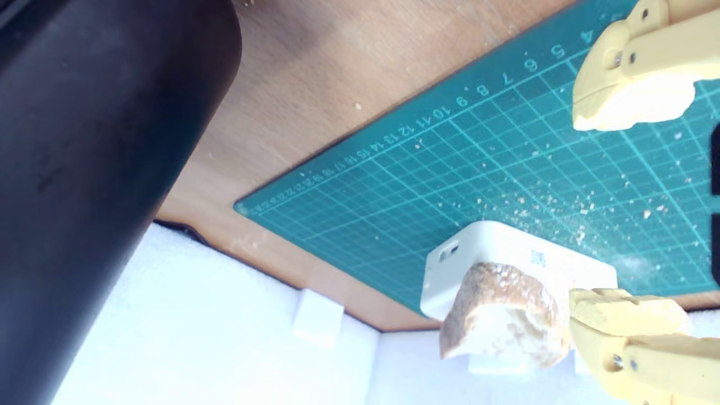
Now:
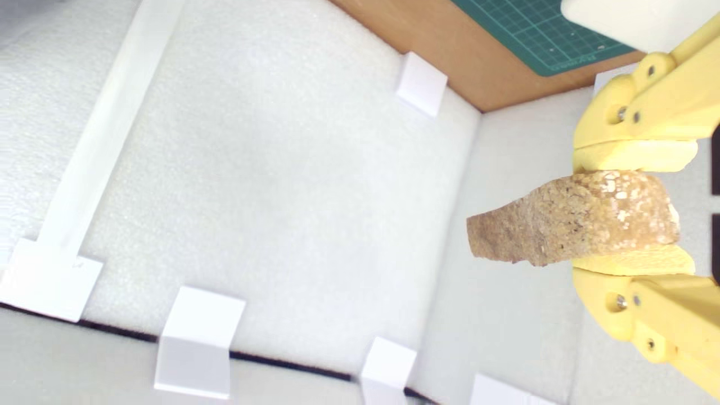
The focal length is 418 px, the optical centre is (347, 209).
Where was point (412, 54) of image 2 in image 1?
[307, 290]
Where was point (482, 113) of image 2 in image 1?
[381, 333]
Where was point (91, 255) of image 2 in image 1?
out of view
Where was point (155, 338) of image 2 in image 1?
out of view
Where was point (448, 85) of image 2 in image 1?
[345, 313]
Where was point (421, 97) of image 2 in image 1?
[318, 329]
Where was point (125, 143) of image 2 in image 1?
out of view
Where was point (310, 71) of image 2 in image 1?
[201, 324]
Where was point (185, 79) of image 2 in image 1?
hidden
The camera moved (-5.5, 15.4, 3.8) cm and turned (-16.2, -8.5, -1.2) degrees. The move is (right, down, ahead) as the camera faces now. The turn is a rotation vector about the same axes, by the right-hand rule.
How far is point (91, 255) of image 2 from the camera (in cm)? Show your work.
Same point in image 1: out of view, so can't triangulate
Estimated depth ≈ 40.7 cm
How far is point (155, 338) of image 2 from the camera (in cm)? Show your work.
Same point in image 1: out of view, so can't triangulate
Estimated depth ≈ 43.6 cm
